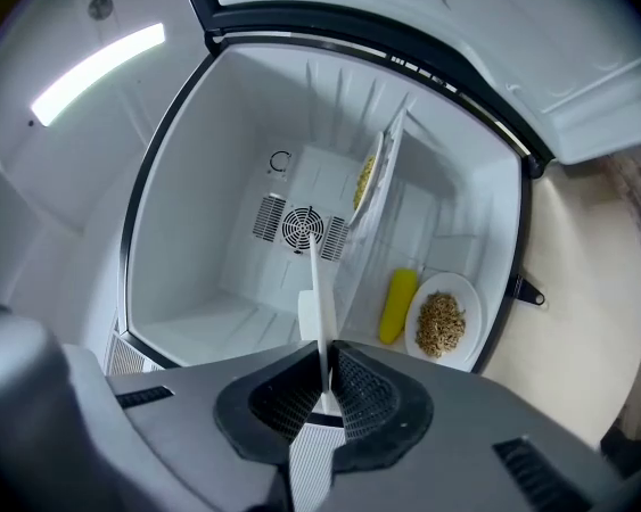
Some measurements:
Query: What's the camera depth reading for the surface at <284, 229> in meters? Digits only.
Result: 0.328
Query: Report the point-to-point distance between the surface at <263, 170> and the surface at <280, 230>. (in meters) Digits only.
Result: 0.132
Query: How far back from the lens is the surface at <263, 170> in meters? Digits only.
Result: 0.326
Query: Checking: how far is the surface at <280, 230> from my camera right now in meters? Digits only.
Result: 0.335
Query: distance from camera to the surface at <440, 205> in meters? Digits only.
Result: 0.299
